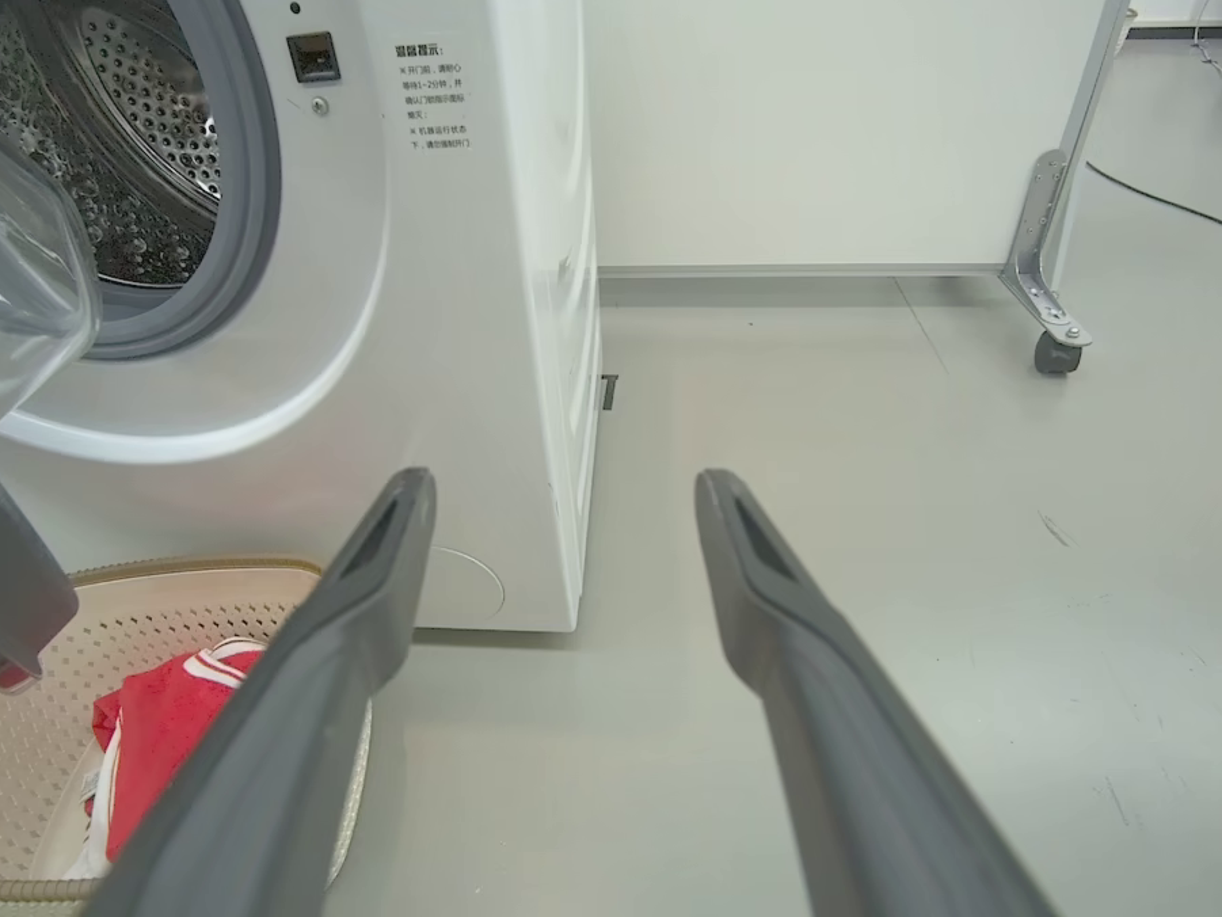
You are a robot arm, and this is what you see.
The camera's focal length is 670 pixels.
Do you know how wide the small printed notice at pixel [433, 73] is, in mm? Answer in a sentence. The small printed notice at pixel [433, 73] is approximately 33 mm in width.
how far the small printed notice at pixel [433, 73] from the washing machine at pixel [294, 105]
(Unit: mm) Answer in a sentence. The segment joining the small printed notice at pixel [433, 73] and the washing machine at pixel [294, 105] has a length of 81 mm.
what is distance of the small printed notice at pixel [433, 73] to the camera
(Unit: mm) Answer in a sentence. The distance from the camera to the small printed notice at pixel [433, 73] is 298 mm.
